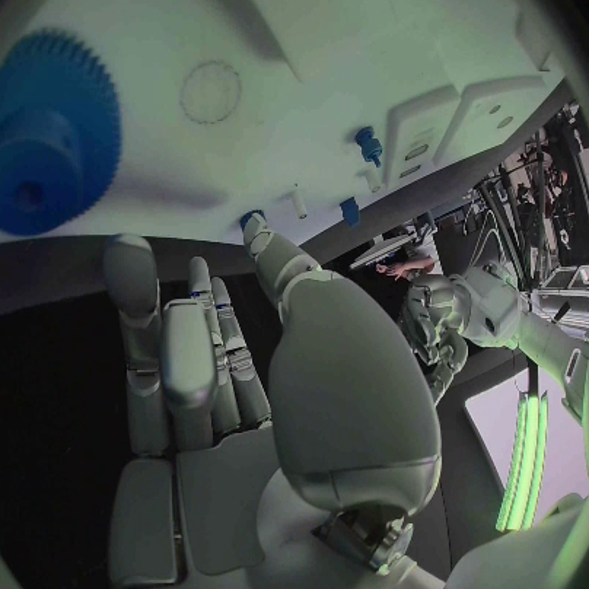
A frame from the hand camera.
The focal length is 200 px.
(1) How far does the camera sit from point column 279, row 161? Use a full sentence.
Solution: Seen from the camera, point column 279, row 161 lies at a depth of 11.0 cm.
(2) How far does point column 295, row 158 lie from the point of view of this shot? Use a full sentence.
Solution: Point column 295, row 158 lies at roughly 11.4 cm from the camera.
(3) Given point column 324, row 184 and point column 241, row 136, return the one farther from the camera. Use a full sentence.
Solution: From the camera's viewpoint, the farther of point column 324, row 184 and point column 241, row 136 is point column 324, row 184.
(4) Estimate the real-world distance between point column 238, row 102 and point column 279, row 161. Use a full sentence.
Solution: A straight line from point column 238, row 102 to point column 279, row 161 would be 4.9 cm long.
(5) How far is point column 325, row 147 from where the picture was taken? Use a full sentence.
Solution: Measured from the camera, point column 325, row 147 is 11.5 cm away.
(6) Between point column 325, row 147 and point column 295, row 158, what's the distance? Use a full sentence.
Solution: Measured in 3D, the distance from point column 325, row 147 to point column 295, row 158 is 2.1 cm.
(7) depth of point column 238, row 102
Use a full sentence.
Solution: The depth of point column 238, row 102 is 6.3 cm.
